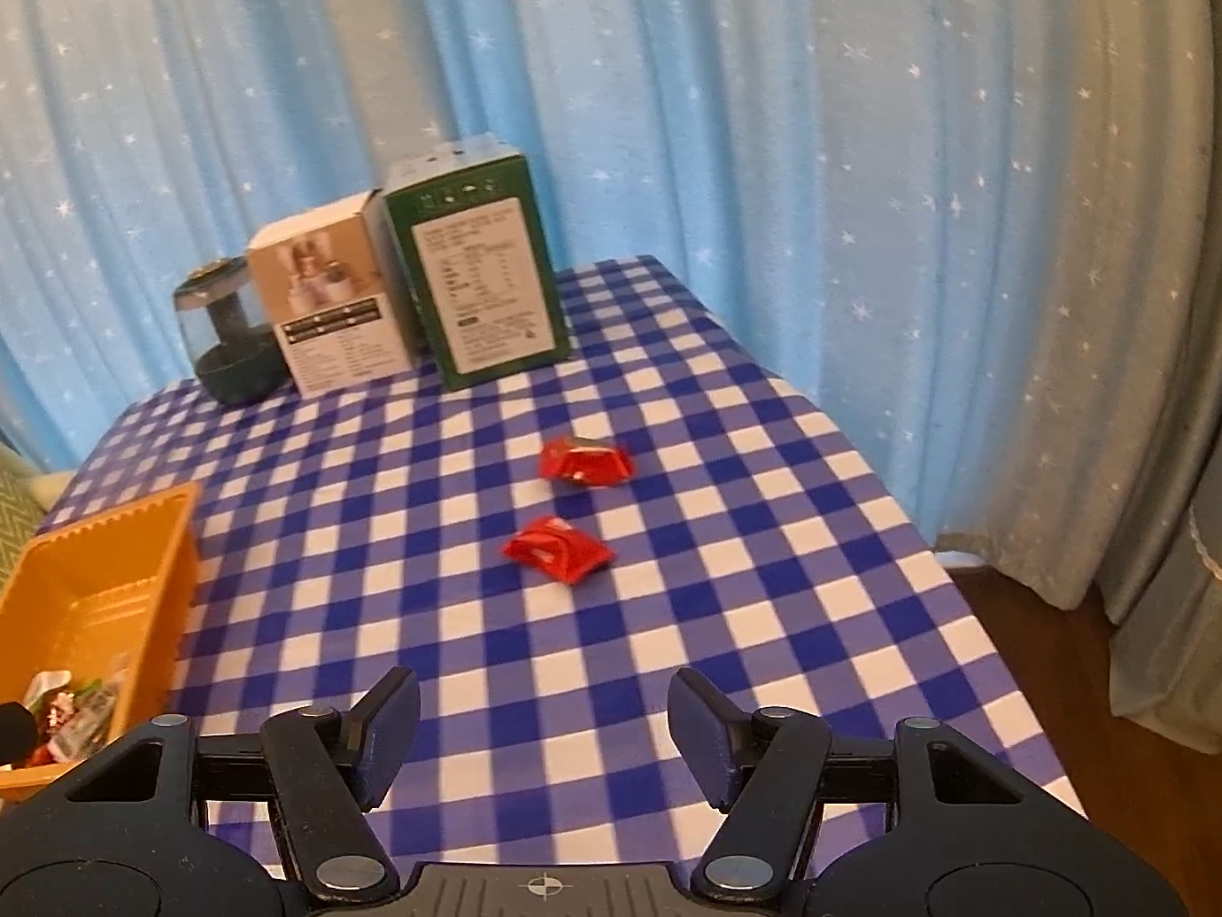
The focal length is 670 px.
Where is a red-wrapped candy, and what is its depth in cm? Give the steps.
Location: (547, 543)
Opposite edges: (522, 530), (590, 570)
Span in pixels = sqrt((590 - 522)^2 + (570 - 530)^2) = 79 px
Real span: about 5.0 cm
Distance from the camera = focal length * real span / span in pixels = 670 * 5.0 / 79 = 42.4 cm
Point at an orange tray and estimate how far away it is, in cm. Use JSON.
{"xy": [95, 599], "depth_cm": 50.5}
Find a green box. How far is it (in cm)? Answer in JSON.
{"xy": [459, 211], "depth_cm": 51.9}
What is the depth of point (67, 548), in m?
0.489
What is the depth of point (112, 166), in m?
0.808
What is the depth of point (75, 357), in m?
1.116
